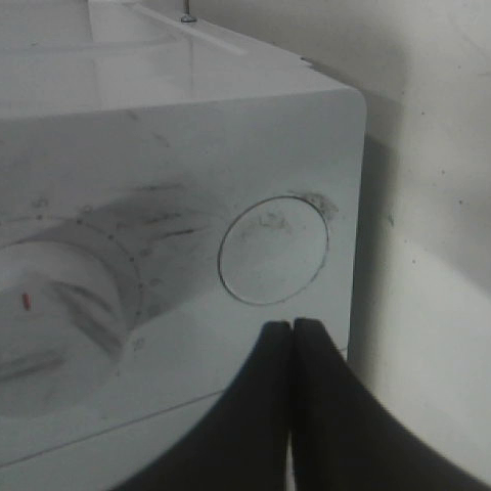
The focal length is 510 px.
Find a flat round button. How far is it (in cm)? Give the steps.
Pixel: (274, 251)
Edges: (226, 289), (321, 213)
Size in pixels = sqrt((321 - 226)^2 + (289 - 213)^2) = 122 px
Actual size ≈ 3.6 cm
Depth = focal length * actual size / size in pixels = 510 * 3.6 / 122 = 15.0 cm
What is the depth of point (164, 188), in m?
0.127
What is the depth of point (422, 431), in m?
0.179
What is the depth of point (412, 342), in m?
0.175
